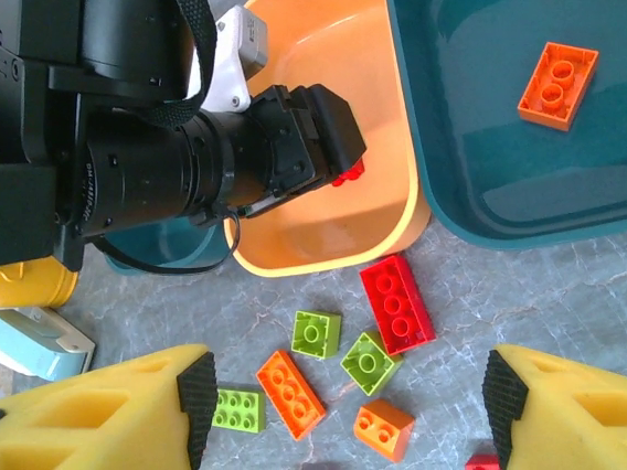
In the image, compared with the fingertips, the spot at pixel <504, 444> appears lower.
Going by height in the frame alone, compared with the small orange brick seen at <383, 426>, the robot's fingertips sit higher.
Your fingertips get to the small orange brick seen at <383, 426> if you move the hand 2.4 cm right, 18.9 cm down and 12.4 cm forward.
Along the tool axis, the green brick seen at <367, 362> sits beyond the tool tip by 16.2 cm.
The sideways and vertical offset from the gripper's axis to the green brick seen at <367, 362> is 1.4 cm right and 17.0 cm down.
